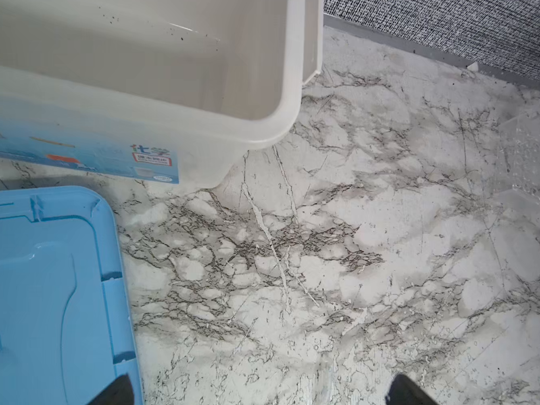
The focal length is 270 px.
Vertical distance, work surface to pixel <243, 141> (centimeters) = 17
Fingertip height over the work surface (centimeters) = 21
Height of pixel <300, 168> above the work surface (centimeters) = 0
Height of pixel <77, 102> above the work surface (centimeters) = 17
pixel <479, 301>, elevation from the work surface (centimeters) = 0
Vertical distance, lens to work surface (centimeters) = 31
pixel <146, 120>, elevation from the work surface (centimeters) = 17
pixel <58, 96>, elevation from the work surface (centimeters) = 17
